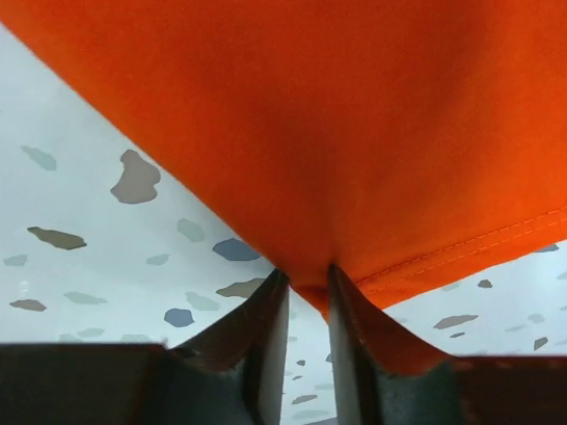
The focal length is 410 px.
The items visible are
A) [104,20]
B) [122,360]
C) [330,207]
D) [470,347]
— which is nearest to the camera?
[122,360]

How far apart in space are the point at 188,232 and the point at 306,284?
1.92 inches

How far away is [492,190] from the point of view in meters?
0.120

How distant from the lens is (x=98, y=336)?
0.575 ft

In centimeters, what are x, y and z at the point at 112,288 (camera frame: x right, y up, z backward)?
(-6.1, -2.7, -14.9)

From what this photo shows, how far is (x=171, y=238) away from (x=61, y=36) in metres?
0.065

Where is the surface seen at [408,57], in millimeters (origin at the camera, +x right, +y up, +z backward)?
(27, 33, -87)

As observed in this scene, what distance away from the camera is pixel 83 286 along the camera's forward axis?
147 mm

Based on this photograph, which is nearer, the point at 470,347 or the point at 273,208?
the point at 273,208

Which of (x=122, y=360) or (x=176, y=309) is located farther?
(x=176, y=309)

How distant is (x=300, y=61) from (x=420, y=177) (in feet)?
0.161

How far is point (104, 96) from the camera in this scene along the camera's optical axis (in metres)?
0.091

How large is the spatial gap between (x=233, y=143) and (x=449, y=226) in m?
0.076

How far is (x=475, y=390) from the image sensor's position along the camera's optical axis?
1.19 inches

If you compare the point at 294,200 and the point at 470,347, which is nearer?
the point at 294,200

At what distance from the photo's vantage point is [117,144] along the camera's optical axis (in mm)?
102

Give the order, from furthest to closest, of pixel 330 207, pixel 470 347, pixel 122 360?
pixel 470 347
pixel 330 207
pixel 122 360

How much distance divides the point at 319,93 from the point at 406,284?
0.294ft

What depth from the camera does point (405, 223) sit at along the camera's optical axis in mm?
129

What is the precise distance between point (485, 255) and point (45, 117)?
5.50 inches

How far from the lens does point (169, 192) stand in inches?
4.55

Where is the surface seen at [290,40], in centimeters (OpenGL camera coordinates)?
(0.1, 3.5, -8.3)

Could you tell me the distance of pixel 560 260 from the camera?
0.156 m
